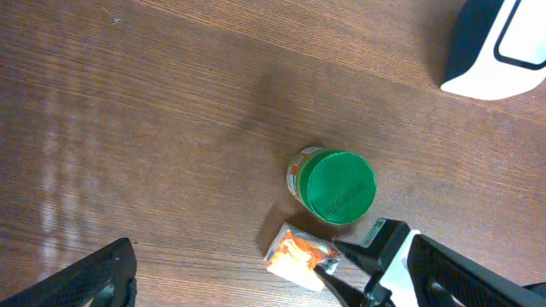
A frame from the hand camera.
please estimate depth for the green-lidded container at (330, 177)
(Unit: cm)
Answer: 24
Checking alignment with the green-lidded container at (330, 177): does the arm go left or right?
Answer: right
